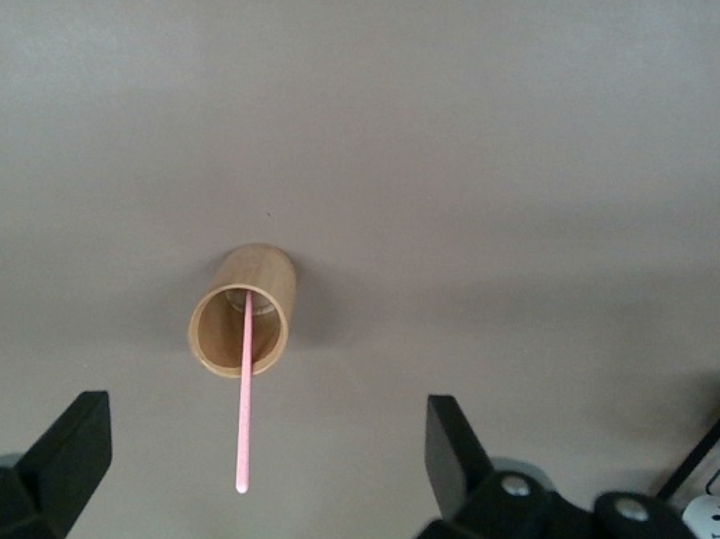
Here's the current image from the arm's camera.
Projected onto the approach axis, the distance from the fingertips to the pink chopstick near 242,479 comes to 19.4 centimetres.
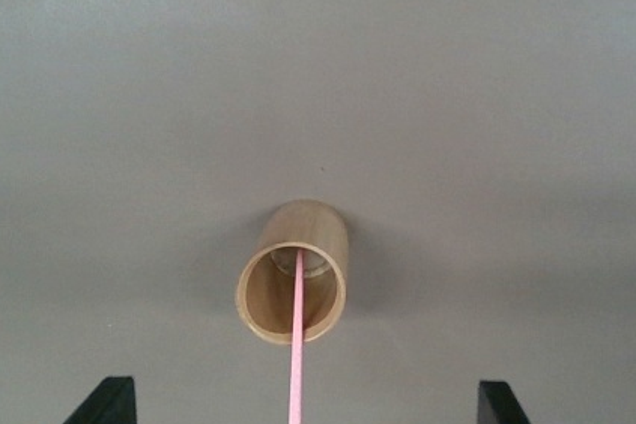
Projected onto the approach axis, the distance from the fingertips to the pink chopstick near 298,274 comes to 30.6 centimetres.
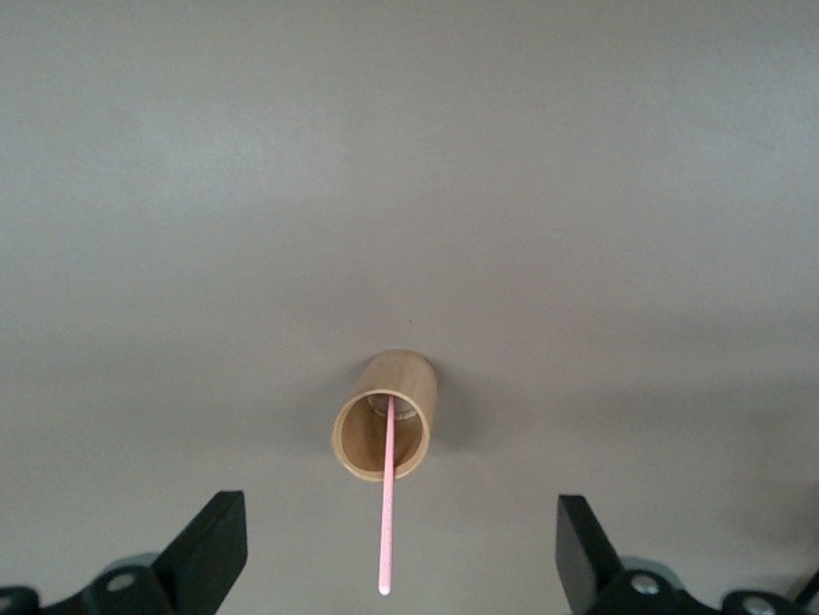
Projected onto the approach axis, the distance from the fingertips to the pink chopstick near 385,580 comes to 19.8 centimetres.
